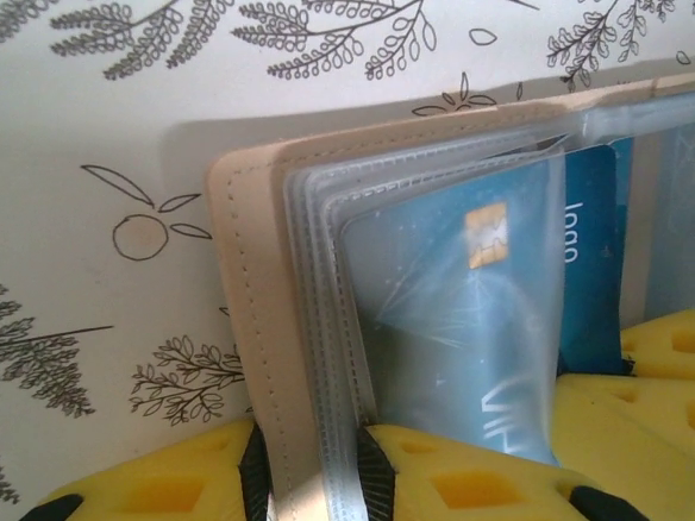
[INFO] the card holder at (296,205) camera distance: 0.076 meters
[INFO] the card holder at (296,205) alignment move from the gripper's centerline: 0.005 meters to the left / 0.048 meters up
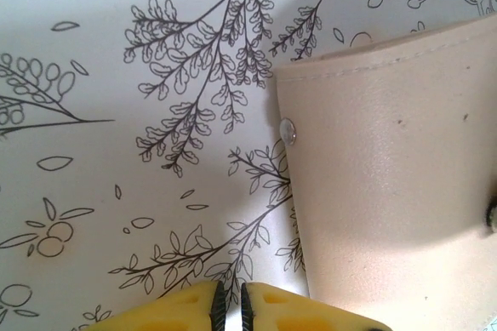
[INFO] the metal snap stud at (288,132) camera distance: 0.082 meters
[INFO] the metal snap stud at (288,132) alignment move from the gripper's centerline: 0.013 meters to the right / 0.045 meters up
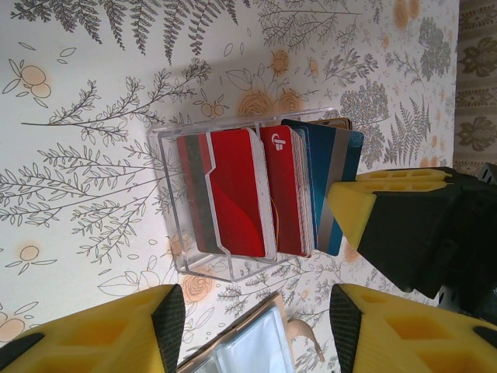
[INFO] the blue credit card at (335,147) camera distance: 0.183 meters
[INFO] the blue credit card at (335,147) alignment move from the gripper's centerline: 0.049 meters to the right / 0.013 meters up
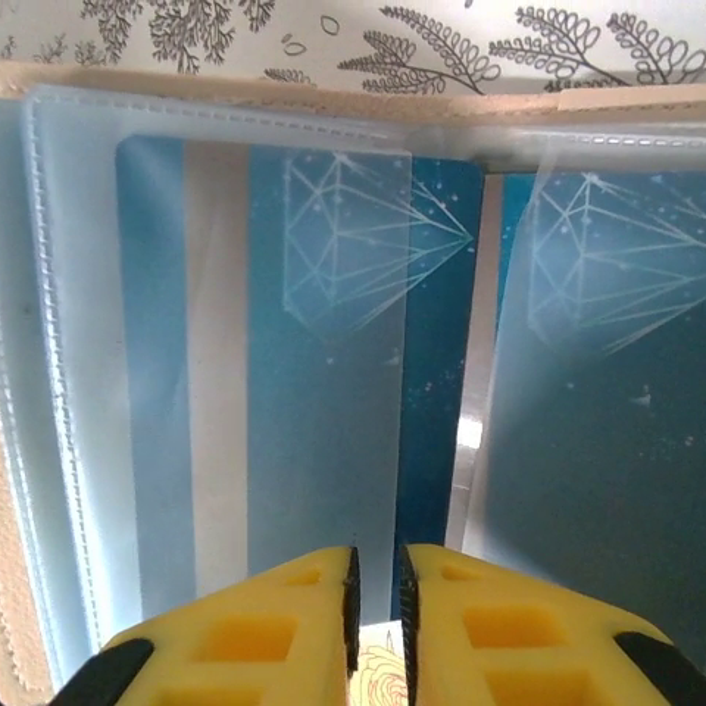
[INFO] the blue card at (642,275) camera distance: 0.080 meters
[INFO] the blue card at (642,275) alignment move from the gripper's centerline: 0.037 meters to the right / 0.048 meters up
